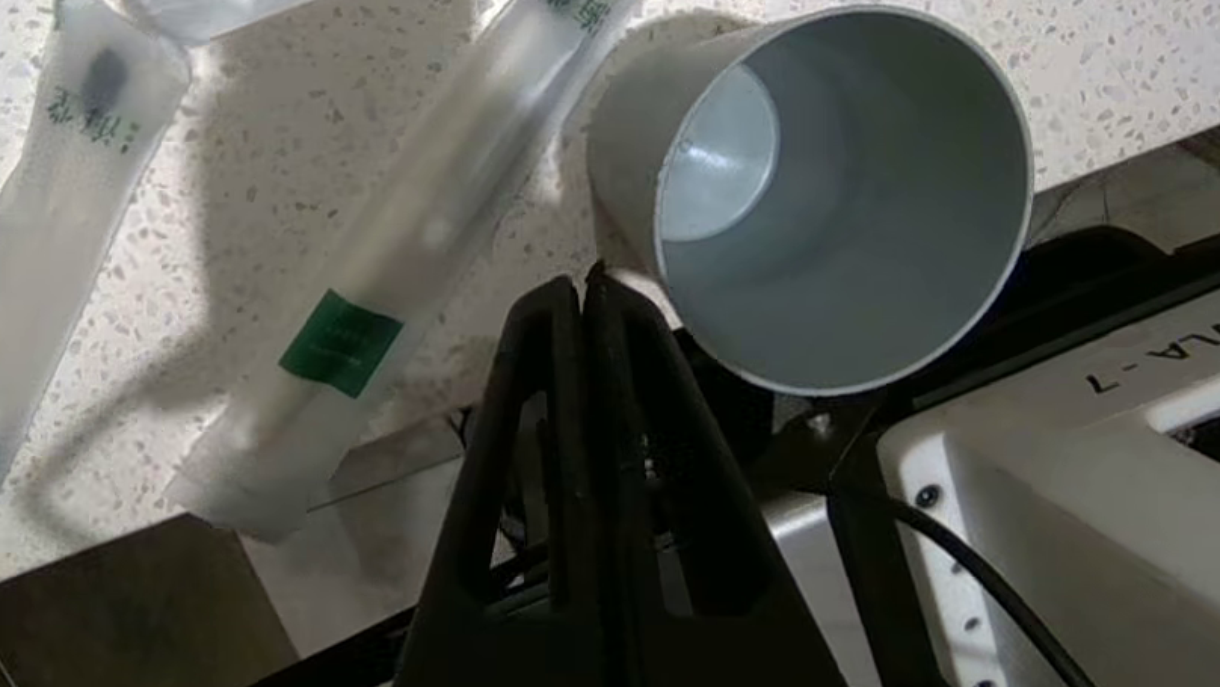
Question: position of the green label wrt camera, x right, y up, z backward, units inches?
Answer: [-1.8, 0.1, -11.5]

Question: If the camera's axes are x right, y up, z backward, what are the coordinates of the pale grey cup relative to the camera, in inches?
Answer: [3.4, 2.3, -10.8]

